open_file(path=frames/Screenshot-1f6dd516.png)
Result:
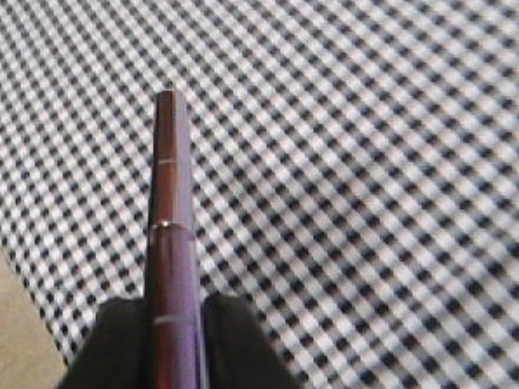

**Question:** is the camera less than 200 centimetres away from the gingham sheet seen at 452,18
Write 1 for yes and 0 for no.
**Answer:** 1

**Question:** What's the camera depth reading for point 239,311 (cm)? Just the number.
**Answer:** 11.2

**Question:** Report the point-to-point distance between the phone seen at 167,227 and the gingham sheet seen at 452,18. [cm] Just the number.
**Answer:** 66.1

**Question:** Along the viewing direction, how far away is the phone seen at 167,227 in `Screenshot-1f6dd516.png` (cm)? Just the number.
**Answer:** 15.2

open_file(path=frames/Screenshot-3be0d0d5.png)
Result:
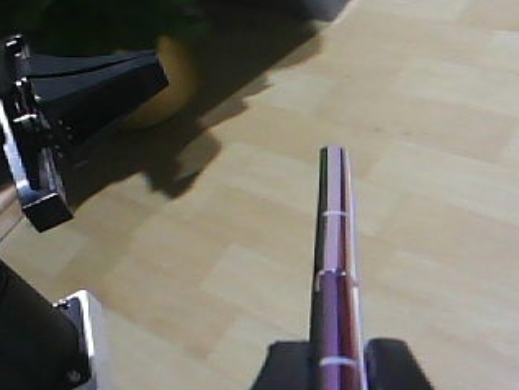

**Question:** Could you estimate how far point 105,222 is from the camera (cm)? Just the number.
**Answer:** 188.7

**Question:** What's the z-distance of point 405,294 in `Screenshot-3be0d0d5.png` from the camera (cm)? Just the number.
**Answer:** 143.6

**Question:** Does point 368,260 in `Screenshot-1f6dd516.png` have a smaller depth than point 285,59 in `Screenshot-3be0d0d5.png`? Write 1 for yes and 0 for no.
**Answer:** 1

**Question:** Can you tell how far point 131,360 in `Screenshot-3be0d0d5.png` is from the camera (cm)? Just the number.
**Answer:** 159.1

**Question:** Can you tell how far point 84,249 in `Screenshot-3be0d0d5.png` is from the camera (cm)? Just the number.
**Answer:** 185.5

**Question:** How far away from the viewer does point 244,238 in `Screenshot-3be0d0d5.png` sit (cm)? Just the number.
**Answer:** 168.3

